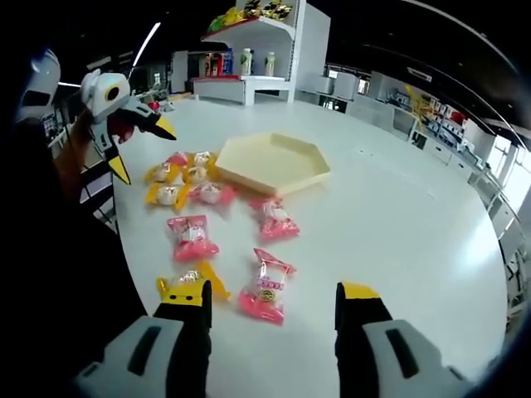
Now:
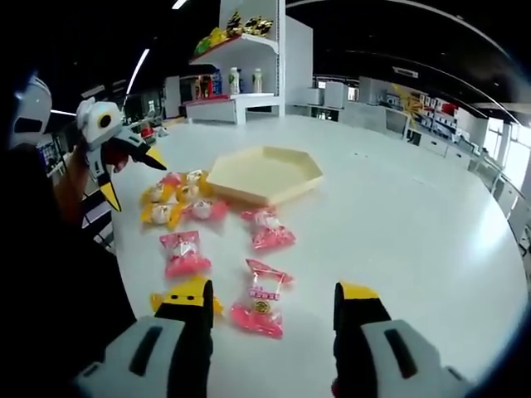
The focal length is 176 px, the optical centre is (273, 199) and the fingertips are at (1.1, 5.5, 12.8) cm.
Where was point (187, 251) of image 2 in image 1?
[196, 237]
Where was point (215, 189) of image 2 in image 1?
[223, 174]
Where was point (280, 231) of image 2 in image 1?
[286, 223]
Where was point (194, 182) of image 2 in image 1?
[202, 164]
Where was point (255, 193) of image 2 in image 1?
[263, 183]
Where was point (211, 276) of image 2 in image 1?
[219, 263]
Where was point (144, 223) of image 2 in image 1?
[150, 203]
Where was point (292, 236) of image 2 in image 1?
[297, 229]
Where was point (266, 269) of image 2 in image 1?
[273, 260]
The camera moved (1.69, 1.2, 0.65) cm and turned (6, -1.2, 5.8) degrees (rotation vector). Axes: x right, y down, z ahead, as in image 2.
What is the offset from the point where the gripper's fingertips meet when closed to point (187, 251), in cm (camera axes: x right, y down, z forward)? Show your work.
Same point in image 1: (196, 237)
Lens distortion: too large to triangulate
Estimated depth ≈ 16.0 cm
Right of the camera ≈ -8.9 cm
Down from the camera ≈ 5.4 cm
Offset = (right, down, depth) - fingertips = (-8.9, 5.4, 16.0) - (1.1, 5.5, 12.8) = (-10.0, -0.1, 3.2) cm
Between the fingers? no
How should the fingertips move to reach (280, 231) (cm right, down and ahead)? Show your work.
Same point in image 1: (286, 223)
Lens distortion: too large to triangulate
Estimated depth ≈ 20.0 cm
Right of the camera = (x - centre x) · depth / focal length = (280 - 273) · 20.0 / 176 = 0.8 cm
Down from the camera = (y - centre y) · depth / focal length = (231 - 199) · 20.0 / 176 = 3.6 cm
Offset = (right, down, depth) - fingertips = (0.8, 3.6, 20.0) - (1.1, 5.5, 12.8) = (-0.3, -1.9, 7.2) cm
Between the fingers? no
